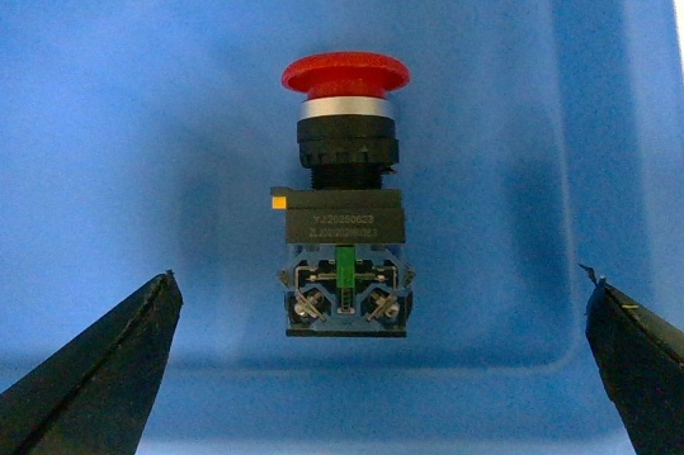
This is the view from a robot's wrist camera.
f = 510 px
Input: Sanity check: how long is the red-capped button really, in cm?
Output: 3.4
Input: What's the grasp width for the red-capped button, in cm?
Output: 1.1
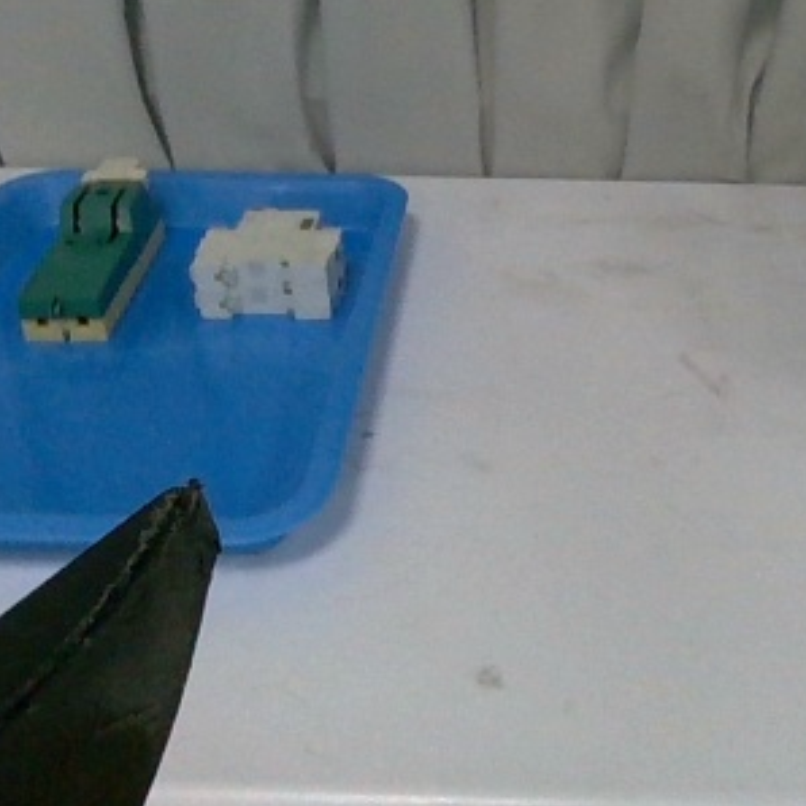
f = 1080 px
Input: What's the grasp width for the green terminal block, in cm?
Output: 5.2
